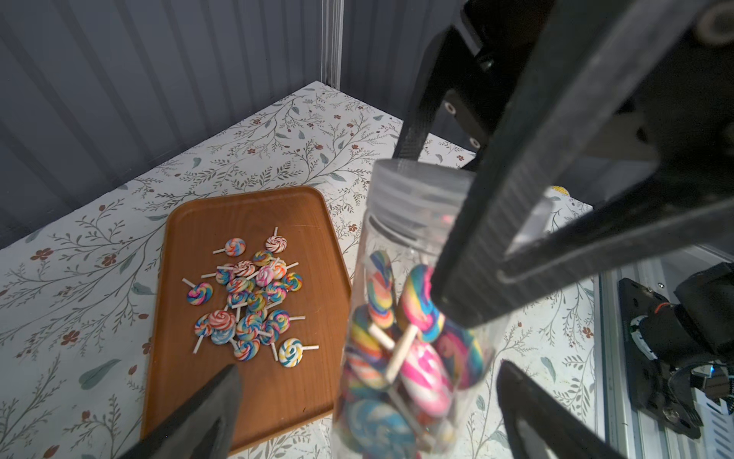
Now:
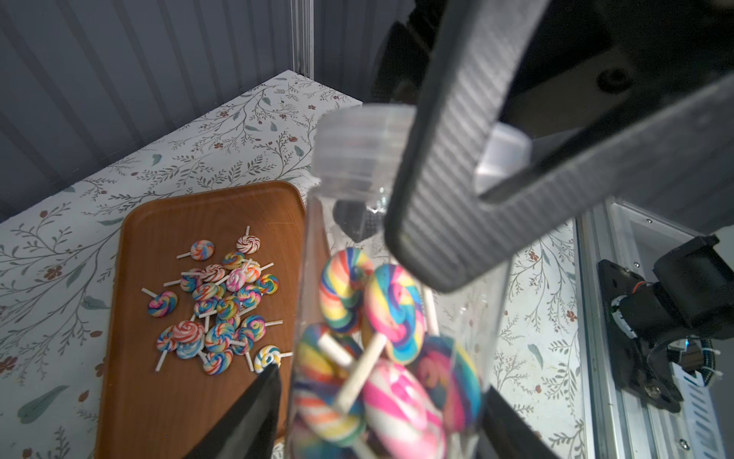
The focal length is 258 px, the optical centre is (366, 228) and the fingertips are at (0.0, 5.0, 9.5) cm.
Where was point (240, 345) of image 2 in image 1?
[267, 336]
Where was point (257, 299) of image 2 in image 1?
[282, 295]
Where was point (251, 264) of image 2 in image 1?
[278, 263]
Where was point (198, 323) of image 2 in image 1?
[230, 312]
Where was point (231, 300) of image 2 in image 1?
[260, 294]
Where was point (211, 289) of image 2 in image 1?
[243, 283]
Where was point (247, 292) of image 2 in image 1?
[274, 288]
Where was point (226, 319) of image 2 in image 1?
[255, 311]
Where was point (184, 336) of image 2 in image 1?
[218, 323]
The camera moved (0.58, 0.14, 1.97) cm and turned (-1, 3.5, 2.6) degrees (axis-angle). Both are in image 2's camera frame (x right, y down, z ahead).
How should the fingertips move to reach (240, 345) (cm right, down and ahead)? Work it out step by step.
In image 1: (267, 336)
Lens distortion: small
Without the rotation = (267, 336) rotated by (1, -3.5, -2.6) degrees = (254, 338)
Disparity in x = 254 - 240 = 14 px
Pixels from centre = 254 - 366 = -112 px
Depth = (focal length * move right - pixels from centre * move ahead) / disparity = (258 * 0.58 - (-112) * 1.97) / 14 = (149.64 - (-220.64)) / 14 = 370.28 / 14 = 26.4 cm
Right of the camera ≈ -13.0 cm
Down from the camera ≈ 11.3 cm
From the fingertips = (right, down, depth) - fingertips = (-13.0, 11.3, 26.4) - (0.0, 5.0, 9.5) = (-13.0, 6.3, 16.9) cm
Is that point where the fingertips would close? no
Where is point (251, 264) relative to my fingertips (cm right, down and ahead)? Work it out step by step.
In image 1: (278, 263)
Lens distortion: small
Without the rotation = (278, 263) rotated by (1, -3.5, -2.6) degrees = (262, 264)
Disparity in x = 262 - 251 = 11 px
Pixels from centre = 262 - 366 = -104 px
Depth = (focal length * move right - pixels from centre * move ahead) / disparity = (258 * 0.58 - (-104) * 1.97) / 11 = (149.64 - (-204.88)) / 11 = 354.52 / 11 = 32.2 cm
Right of the camera ≈ -14.5 cm
Down from the camera ≈ 4.3 cm
From the fingertips = (right, down, depth) - fingertips = (-14.5, 4.3, 32.2) - (0.0, 5.0, 9.5) = (-14.5, -0.7, 22.7) cm
Is that point where the fingertips would close? no
